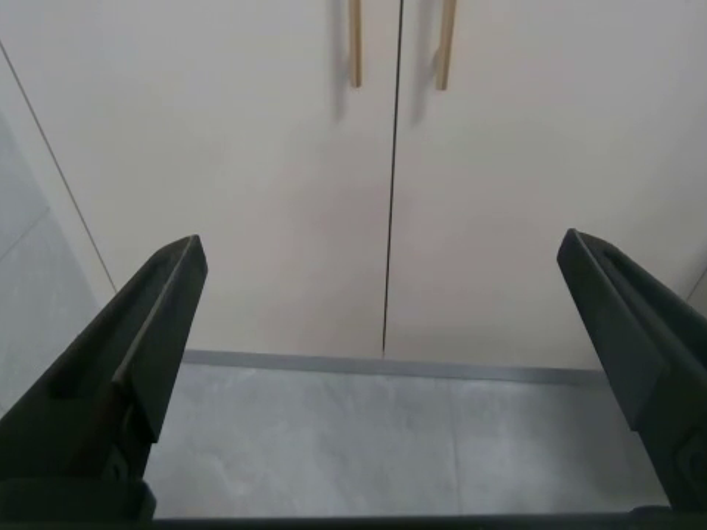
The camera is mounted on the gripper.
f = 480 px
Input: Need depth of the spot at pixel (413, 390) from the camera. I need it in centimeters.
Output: About 87.8 centimeters.
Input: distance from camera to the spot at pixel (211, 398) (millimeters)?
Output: About 863 millimeters.
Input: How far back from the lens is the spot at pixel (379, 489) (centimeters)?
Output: About 73.7 centimeters.
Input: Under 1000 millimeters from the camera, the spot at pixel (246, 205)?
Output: Yes.
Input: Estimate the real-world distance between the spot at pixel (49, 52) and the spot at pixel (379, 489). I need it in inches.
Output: About 28.1 inches.
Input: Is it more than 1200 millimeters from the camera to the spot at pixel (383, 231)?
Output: No.
